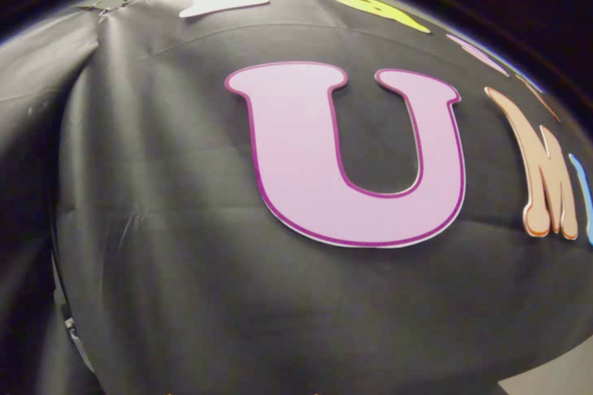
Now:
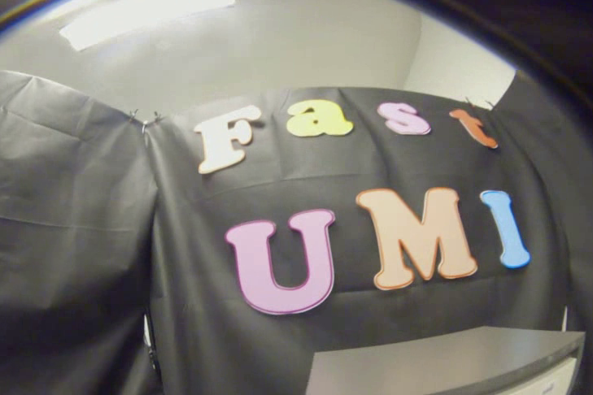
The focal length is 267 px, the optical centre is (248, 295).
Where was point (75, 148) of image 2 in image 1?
out of view
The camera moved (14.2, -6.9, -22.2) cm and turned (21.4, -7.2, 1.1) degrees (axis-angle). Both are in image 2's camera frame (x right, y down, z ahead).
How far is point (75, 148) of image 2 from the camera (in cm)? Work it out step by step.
In image 1: out of view, so can't triangulate
Estimated depth ≈ 53.7 cm
